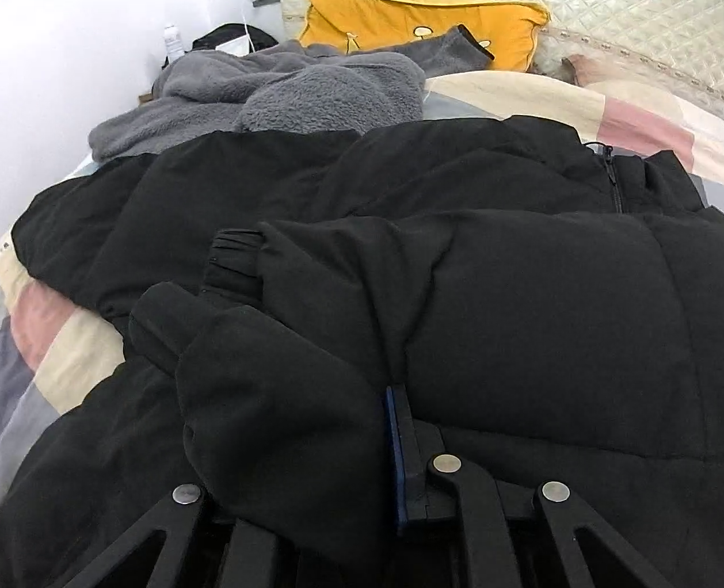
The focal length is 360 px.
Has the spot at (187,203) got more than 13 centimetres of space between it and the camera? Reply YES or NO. YES
